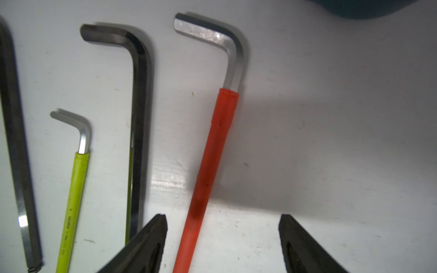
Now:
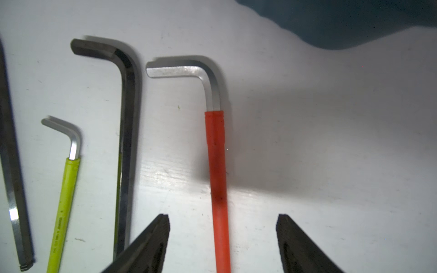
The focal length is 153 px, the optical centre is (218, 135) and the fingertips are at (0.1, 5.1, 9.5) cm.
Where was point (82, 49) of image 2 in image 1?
[92, 34]
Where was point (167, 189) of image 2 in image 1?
[181, 184]
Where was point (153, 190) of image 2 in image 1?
[166, 185]
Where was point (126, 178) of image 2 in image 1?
[138, 172]
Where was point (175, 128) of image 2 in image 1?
[189, 116]
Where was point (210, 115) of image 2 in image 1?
[225, 93]
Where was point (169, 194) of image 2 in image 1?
[183, 189]
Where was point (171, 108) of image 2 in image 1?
[185, 95]
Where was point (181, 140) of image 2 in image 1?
[195, 129]
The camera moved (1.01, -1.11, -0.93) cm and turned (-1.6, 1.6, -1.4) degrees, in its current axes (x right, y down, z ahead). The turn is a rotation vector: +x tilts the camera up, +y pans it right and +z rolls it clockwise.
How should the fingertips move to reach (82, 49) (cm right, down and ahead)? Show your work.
Match in image 1: (92, 34)
Lens distortion: small
Without the rotation = (92, 34) rotated by (1.6, -1.6, 1.4) degrees = (85, 22)
Parallax in y = 22 − 49 = -27 px
Pixels from centre = 22 − 135 = -113 px
Depth = (focal length × move down − pixels from centre × move ahead) ÷ parallax = (153 × (-1.11) − (-113) × (-0.93)) ÷ (-27) = (-169.83 − 105.09) ÷ (-27) = -274.92 ÷ (-27) = 10.2 cm
Right of the camera ≈ -9.1 cm
Down from the camera ≈ -5.4 cm
From the fingertips = (right, down, depth) − fingertips = (-9.1, -5.4, 10.2) − (0.1, 5.1, 9.5) = (-9.2, -10.5, 0.7) cm
Would closing now pinch that exact spot? no
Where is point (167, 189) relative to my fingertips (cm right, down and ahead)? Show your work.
Match in image 1: (181, 184)
Lens distortion: small
Without the rotation = (181, 184) rotated by (1.6, -1.6, 1.4) degrees = (176, 179)
Parallax in y = 179 − 189 = -10 px
Pixels from centre = 179 − 135 = 44 px
Depth = (focal length × move down − pixels from centre × move ahead) ÷ parallax = (153 × (-1.11) − 44 × (-0.93)) ÷ (-10) = (-169.83 − (-40.92)) ÷ (-10) = -128.91 ÷ (-10) = 12.9 cm
Right of the camera ≈ -4.3 cm
Down from the camera ≈ 4.2 cm
From the fingertips = (right, down, depth) − fingertips = (-4.3, 4.2, 12.9) − (0.1, 5.1, 9.5) = (-4.4, -0.9, 3.4) cm
Would closing now pinch that exact spot? no
